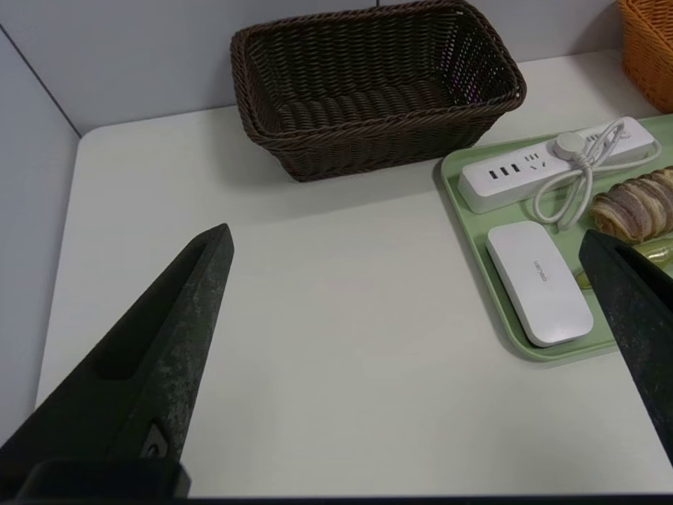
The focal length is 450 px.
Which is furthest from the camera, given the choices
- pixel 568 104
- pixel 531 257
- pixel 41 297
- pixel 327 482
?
pixel 568 104

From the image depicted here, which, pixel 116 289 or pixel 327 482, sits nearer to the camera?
pixel 327 482

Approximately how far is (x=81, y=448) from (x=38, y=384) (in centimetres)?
43.5

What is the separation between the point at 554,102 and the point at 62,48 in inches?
23.62

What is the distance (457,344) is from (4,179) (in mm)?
446

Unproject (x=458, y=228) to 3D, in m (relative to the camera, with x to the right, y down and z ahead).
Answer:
(0.133, -0.026, 0.482)

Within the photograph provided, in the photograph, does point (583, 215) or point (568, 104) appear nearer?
point (583, 215)

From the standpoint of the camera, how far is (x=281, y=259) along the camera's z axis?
479 mm

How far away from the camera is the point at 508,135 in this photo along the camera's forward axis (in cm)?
55.4

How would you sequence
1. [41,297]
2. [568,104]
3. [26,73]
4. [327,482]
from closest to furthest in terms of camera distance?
[327,482] < [41,297] < [26,73] < [568,104]

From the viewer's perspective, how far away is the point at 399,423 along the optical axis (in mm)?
377

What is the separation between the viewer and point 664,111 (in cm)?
56.1

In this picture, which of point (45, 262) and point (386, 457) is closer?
point (386, 457)

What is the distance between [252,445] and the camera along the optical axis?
37.9 centimetres

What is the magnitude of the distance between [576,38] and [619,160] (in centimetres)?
23.7

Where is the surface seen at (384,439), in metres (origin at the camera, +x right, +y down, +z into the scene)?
(0.041, 0.155, 0.371)

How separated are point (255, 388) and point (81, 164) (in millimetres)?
377

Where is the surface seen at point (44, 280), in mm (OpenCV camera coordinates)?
(-288, 28, 469)

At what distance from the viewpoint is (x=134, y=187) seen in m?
0.555

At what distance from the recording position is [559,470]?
34.5cm

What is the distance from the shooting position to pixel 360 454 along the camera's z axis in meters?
0.367

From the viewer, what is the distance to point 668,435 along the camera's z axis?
8.2 centimetres

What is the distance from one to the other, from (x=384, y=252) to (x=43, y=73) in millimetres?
444
